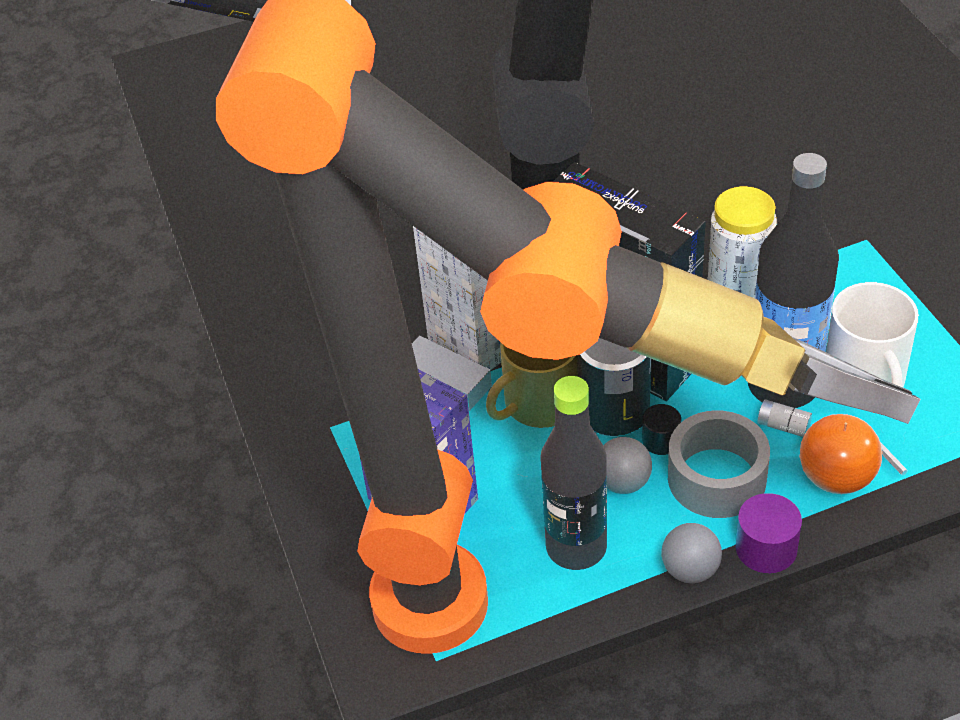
Would you say the can at 615,387 sits under 3 meters away from the camera?
Answer: Yes
Can you estimate how far the jar at 739,237 is from the spot at 799,598? No need to be exact.
Answer: Approximately 0.8 meters
Which has more distance from the camera: the spot at 799,598 or the jar at 739,237?
Answer: The spot at 799,598
